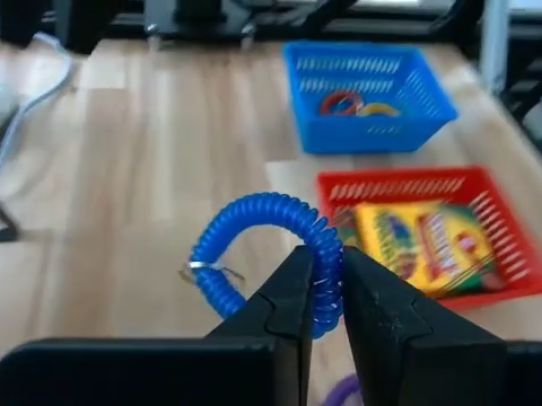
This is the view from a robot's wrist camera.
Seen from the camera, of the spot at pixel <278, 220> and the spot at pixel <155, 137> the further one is the spot at pixel <155, 137>.
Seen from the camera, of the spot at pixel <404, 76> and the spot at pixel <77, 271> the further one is the spot at pixel <404, 76>.
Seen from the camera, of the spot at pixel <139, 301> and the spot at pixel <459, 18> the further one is the spot at pixel <459, 18>.
